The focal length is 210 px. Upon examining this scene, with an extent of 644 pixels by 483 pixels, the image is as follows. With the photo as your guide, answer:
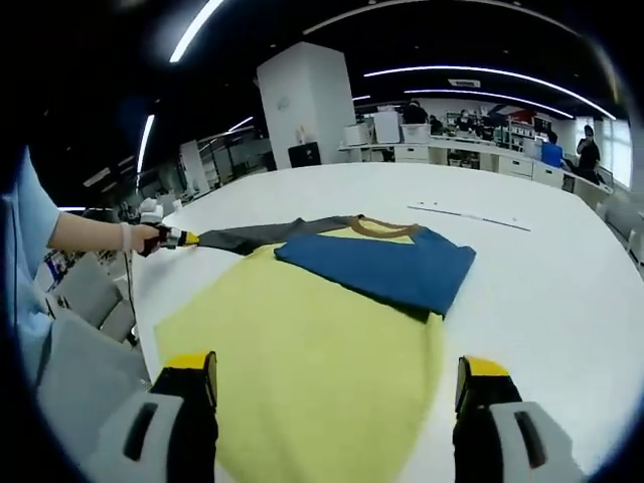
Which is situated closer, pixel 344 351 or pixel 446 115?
pixel 344 351

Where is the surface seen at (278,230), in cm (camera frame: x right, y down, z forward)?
(-12.1, -5.9, 45.0)

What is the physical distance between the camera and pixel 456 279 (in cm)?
23.0

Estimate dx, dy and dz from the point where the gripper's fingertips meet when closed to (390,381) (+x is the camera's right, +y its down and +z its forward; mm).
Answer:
(36, 46, 21)

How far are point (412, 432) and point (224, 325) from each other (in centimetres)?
24.3

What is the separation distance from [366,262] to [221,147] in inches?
235.13

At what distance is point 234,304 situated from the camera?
0.272 metres

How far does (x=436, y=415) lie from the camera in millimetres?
114

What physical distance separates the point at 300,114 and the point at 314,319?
118.44 inches

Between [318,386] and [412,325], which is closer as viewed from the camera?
[318,386]

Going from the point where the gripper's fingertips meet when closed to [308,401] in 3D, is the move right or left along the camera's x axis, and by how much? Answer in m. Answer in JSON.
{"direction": "left", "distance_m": 0.033}

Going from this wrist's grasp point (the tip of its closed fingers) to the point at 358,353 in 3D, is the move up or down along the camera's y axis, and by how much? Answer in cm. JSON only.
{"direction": "down", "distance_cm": 3.2}

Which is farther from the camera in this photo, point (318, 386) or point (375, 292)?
point (375, 292)

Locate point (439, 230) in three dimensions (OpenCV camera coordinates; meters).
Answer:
(0.190, -0.049, 0.348)

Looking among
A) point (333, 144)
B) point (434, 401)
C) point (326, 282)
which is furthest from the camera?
point (333, 144)

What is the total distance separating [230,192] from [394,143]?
186.3 centimetres

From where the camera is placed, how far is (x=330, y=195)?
0.612m

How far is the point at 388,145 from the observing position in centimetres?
208.1

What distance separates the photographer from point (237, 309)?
0.263m

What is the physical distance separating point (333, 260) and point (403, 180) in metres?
0.477

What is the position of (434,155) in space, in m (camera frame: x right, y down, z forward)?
(1.169, -1.195, 2.072)

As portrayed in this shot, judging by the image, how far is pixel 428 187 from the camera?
21.77 inches

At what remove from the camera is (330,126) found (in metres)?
2.552

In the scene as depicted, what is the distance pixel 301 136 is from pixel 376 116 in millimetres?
1065

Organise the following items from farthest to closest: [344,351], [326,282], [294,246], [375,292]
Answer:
[294,246]
[326,282]
[375,292]
[344,351]

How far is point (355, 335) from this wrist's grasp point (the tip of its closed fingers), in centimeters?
7.2

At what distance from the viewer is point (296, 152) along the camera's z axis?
2484 millimetres
